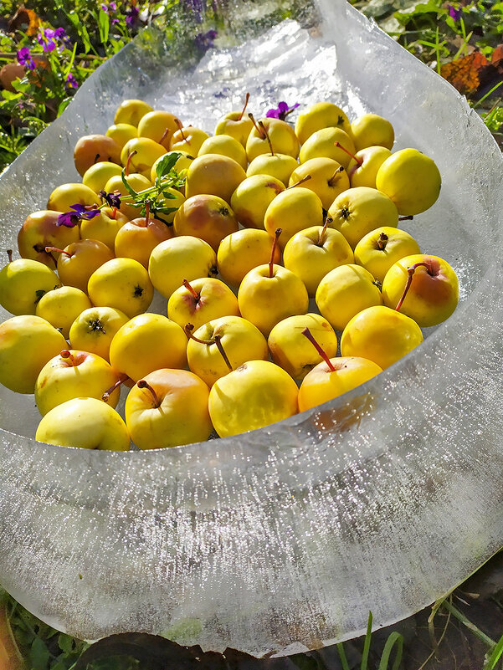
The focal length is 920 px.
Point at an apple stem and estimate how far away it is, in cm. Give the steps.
Pixel: (409, 281)
Edge pixels: (395, 310), (422, 262)
Size in pixels = √((422 − 395)² + (310 − 262)²) = 55 px
True size ≈ 2.8 cm
Depth = focal length × true size ÷ size in pixels = 920 × 2.8 ÷ 55 = 46.8 cm
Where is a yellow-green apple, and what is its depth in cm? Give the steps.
Pixel: (271, 294)
Edge pixels: (259, 329), (280, 229)
Size in pixels = √((280 − 259)² + (329 − 229)²) = 102 px
True size ≈ 5.5 cm
Depth = focal length × true size ÷ size in pixels = 920 × 5.5 ÷ 102 = 49.6 cm
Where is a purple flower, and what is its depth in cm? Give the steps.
Pixel: (76, 215)
Edge pixels: (56, 223), (98, 209)
Size in pixels = √((98 − 56)² + (223 − 209)²) = 44 px
True size ≈ 2.7 cm
Depth = focal length × true size ÷ size in pixels = 920 × 2.7 ÷ 44 = 56.5 cm
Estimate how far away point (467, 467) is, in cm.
43.4
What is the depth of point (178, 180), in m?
0.58
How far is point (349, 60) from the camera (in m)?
0.71
